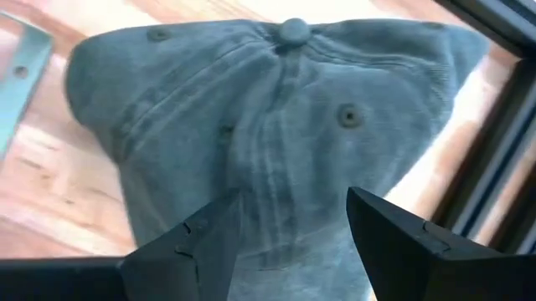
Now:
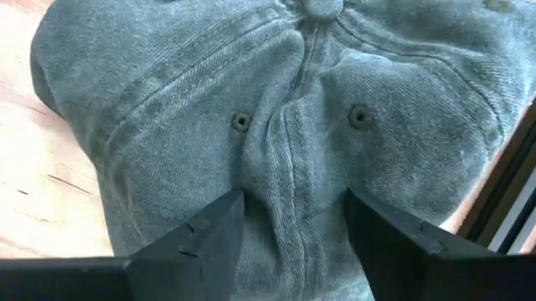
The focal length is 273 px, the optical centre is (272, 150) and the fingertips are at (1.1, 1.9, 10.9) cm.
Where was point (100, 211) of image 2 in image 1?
[125, 213]
